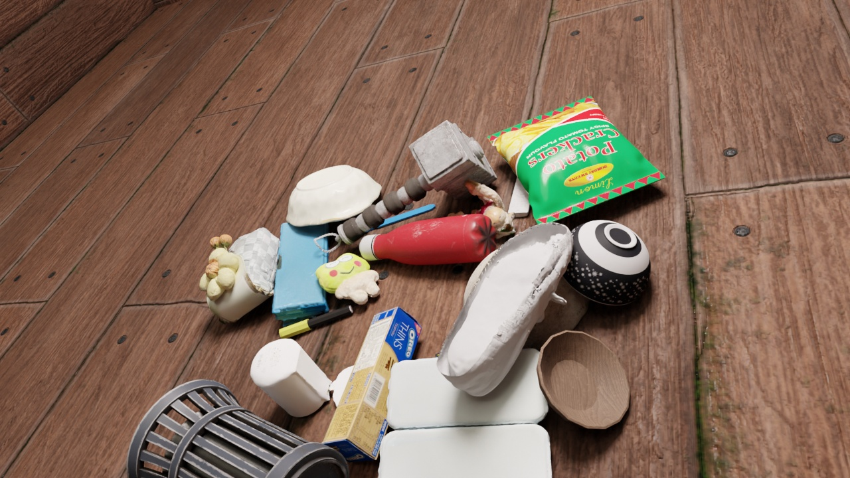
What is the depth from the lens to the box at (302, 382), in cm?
84.2
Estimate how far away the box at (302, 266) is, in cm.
108.1
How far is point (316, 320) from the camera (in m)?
0.970
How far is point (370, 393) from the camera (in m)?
0.785
